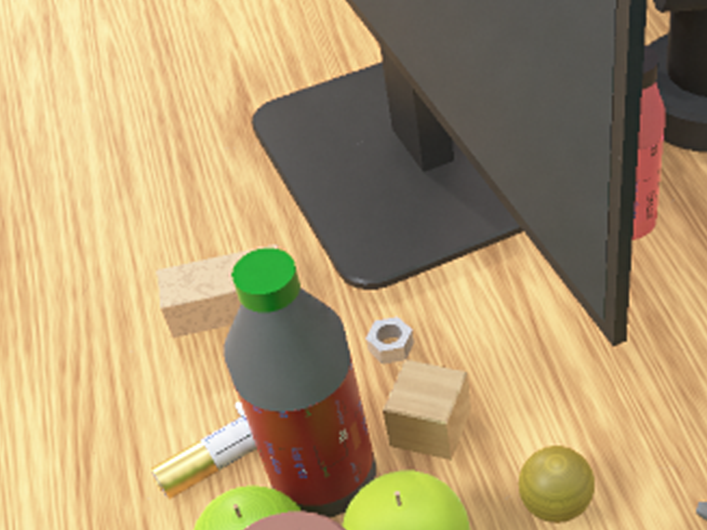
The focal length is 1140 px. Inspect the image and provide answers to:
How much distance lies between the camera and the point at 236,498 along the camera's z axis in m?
0.61

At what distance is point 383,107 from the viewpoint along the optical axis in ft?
2.91

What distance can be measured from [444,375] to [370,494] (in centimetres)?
10.1

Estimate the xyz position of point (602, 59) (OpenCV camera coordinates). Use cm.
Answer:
(10.2, -8.5, 46.5)

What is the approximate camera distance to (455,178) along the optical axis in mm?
821

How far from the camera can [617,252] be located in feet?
1.72

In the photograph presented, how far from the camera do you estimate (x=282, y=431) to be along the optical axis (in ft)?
1.95

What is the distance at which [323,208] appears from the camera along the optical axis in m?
0.82

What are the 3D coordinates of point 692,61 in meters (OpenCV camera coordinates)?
(0.240, -0.145, 0.795)

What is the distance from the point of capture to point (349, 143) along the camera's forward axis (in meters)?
0.86

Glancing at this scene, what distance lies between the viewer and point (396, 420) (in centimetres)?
65.7

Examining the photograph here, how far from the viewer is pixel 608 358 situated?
703mm

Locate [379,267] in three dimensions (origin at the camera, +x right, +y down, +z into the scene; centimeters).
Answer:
(1.8, 0.2, 77.1)
